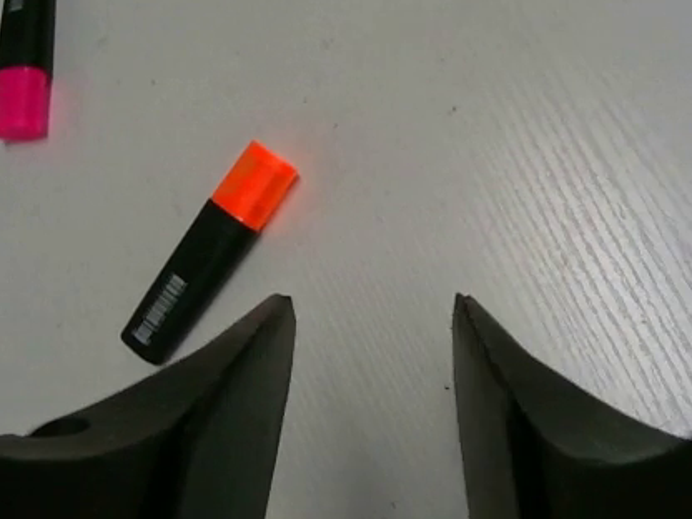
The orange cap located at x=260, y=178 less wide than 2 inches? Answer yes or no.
Yes
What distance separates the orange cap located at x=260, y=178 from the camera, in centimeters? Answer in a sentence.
The orange cap located at x=260, y=178 has a depth from the camera of 28.2 centimeters.
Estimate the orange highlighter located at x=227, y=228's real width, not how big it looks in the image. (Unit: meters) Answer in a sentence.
Side to side, the width of the orange highlighter located at x=227, y=228 is about 0.025 meters.
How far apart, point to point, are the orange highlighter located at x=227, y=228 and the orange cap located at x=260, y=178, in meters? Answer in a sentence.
Taking depth into account, the orange highlighter located at x=227, y=228 and the orange cap located at x=260, y=178 are 0.026 meters apart.
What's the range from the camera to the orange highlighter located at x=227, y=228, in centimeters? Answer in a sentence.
The depth of the orange highlighter located at x=227, y=228 is 28.0 centimeters.
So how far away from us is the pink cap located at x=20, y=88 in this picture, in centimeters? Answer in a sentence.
The z-distance from the camera to the pink cap located at x=20, y=88 is 32.0 centimeters.
